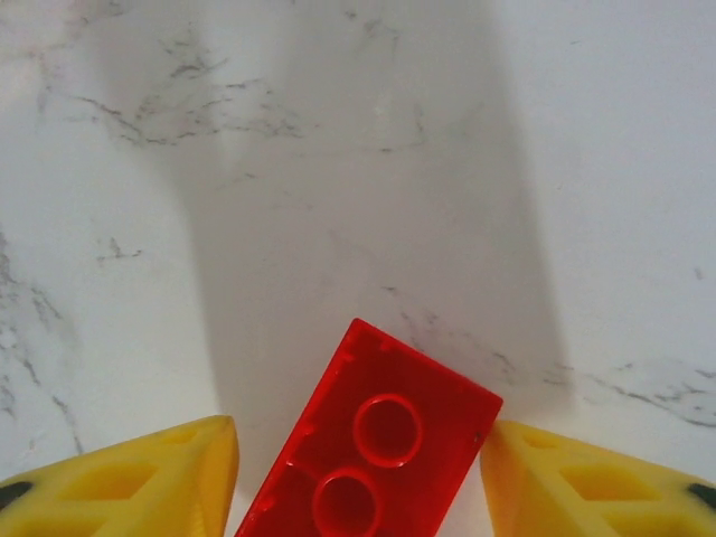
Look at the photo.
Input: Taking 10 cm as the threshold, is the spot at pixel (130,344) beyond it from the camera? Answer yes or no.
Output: yes
